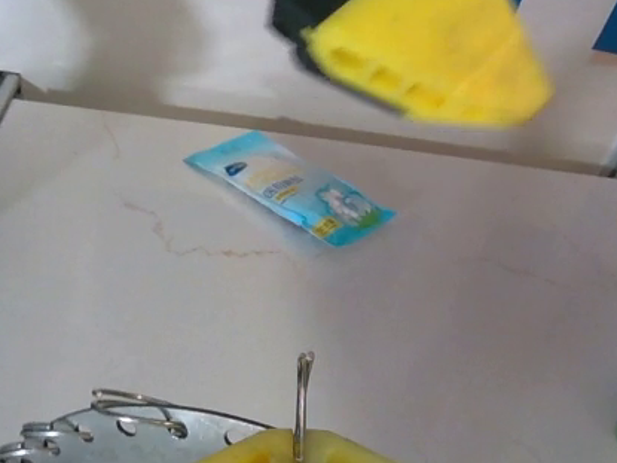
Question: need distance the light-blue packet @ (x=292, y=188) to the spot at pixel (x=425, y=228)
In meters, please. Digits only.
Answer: 0.127

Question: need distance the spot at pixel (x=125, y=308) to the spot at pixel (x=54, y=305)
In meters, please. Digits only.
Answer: 0.043

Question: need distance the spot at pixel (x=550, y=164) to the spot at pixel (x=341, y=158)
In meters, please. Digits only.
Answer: 0.325

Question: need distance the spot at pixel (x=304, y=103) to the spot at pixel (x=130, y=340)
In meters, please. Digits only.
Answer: 0.378

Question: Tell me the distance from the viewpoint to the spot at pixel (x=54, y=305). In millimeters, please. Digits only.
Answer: 358

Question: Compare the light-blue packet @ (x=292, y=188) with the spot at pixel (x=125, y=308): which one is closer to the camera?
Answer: spot at pixel (x=125, y=308)

